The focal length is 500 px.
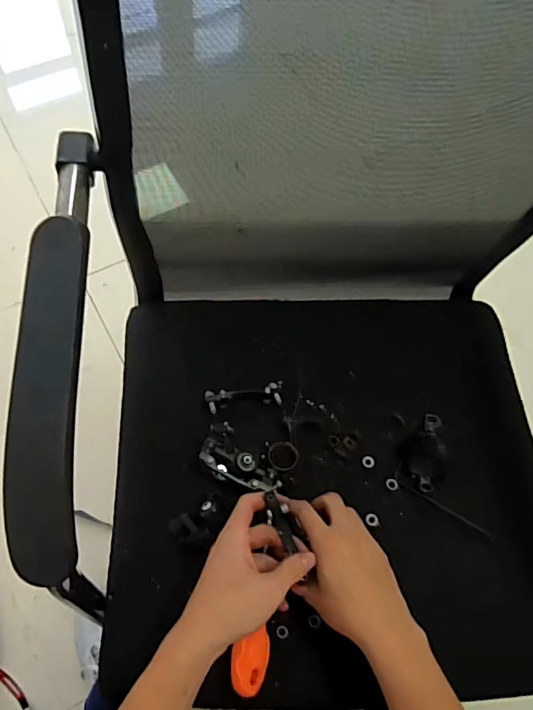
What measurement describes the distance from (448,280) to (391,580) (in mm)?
413

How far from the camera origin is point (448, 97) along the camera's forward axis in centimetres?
51.5

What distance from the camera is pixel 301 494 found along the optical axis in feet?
1.708

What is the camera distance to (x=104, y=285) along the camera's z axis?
1.139m

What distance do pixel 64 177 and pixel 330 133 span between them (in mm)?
284

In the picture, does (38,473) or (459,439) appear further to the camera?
(459,439)

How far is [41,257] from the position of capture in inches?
15.03

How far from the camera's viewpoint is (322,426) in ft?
1.816

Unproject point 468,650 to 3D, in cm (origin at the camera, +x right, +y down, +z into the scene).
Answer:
(19.4, 28.6, 47.1)

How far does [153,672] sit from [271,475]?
0.218m

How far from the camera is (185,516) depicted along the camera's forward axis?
0.486 m

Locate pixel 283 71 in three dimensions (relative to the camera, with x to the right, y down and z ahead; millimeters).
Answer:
(15, -282, 538)

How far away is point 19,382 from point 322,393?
34.0 centimetres

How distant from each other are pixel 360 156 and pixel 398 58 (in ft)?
0.297

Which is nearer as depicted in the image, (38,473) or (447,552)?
(38,473)

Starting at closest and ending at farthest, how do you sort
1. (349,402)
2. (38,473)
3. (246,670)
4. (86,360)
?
(38,473), (246,670), (349,402), (86,360)

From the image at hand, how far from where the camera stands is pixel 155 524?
19.03 inches

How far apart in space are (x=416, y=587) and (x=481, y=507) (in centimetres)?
10.6

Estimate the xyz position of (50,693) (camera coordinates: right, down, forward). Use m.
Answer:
(-0.353, 0.557, 0.746)

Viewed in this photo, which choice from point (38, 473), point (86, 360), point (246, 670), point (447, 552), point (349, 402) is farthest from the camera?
point (86, 360)

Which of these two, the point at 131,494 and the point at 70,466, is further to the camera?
the point at 131,494

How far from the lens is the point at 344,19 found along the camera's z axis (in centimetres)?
50.7

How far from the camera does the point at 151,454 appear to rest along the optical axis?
1.730ft
